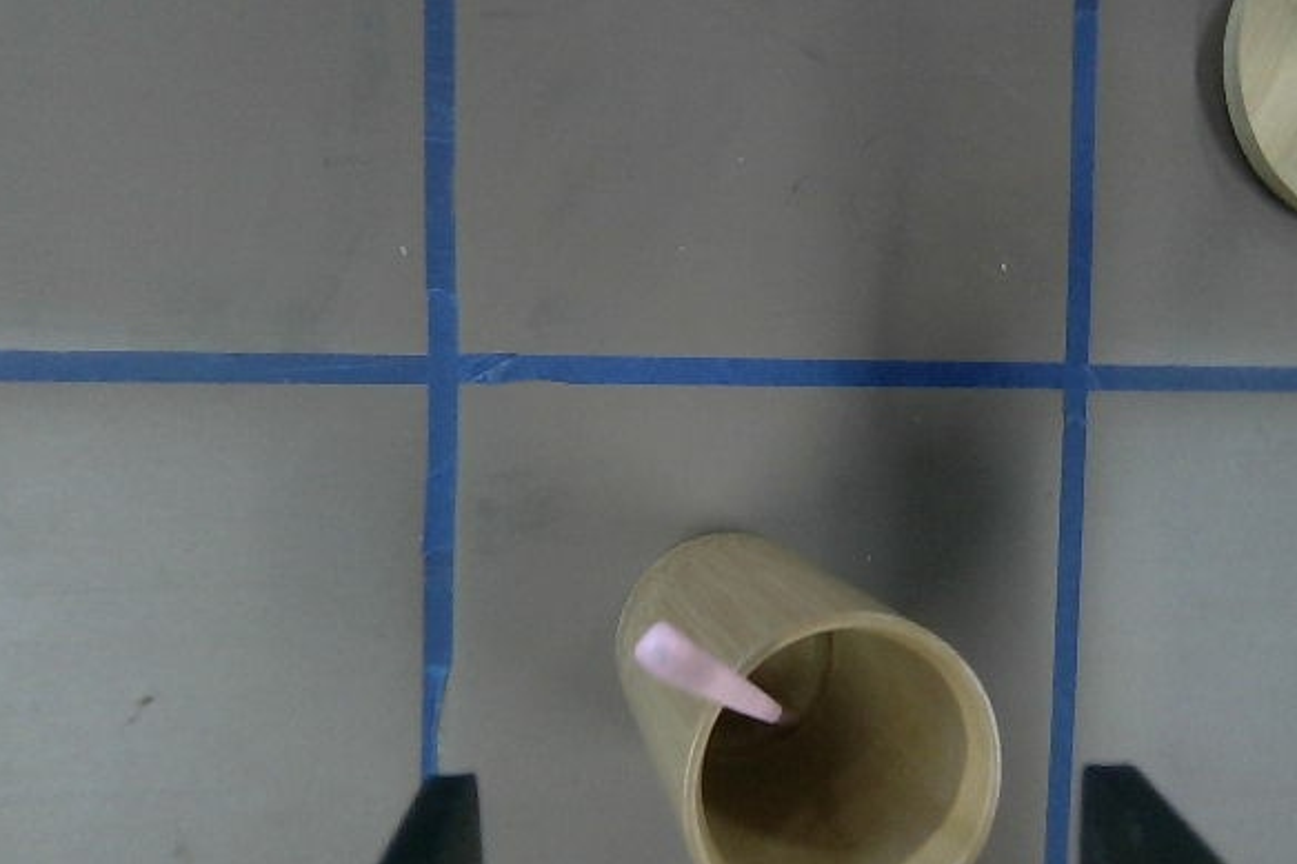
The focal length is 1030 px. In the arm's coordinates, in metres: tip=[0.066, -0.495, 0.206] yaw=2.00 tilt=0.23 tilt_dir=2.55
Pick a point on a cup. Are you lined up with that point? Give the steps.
Cup: pixel (838, 822)
Going straight down, the gripper lands at: (655, 643)
Error right in the image ≈ 0.053 m
Error up in the image ≈ -0.056 m
Image right, in the arm's axes = (cos(yaw), sin(yaw)) = (cos(2.00), sin(2.00)) = (-0.416, 0.909)
Image up, in the arm's axes = (-sin(yaw), cos(yaw)) = (-0.909, -0.416)
Move = error right * image right + error up * image up = 0.053 * (-0.416, 0.909) + (-0.056) * (-0.909, -0.416) = (0.029, 0.071) m
Target = tip + move = (0.066, -0.495) + (0.029, 0.071) = (0.095, -0.424) m
Distance to move = sqrt(0.029^2 + 0.071^2) = 0.077 m
Lined up (within 0.02 m)? 0.077 >= 0.02, so no
